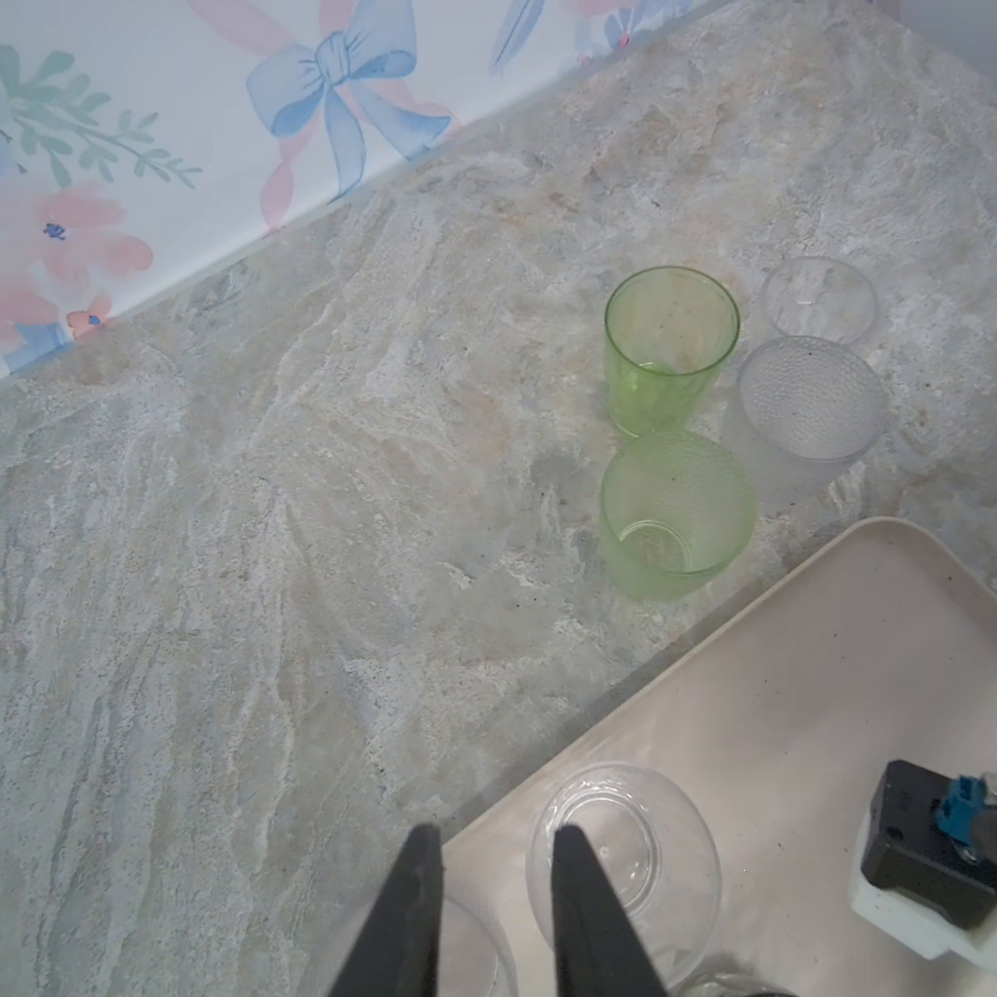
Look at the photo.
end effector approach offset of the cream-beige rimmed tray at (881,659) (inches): 7
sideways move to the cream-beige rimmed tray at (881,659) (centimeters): right by 21
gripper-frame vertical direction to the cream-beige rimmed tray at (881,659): down
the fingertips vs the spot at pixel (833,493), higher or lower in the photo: lower
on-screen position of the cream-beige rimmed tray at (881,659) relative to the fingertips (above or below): above
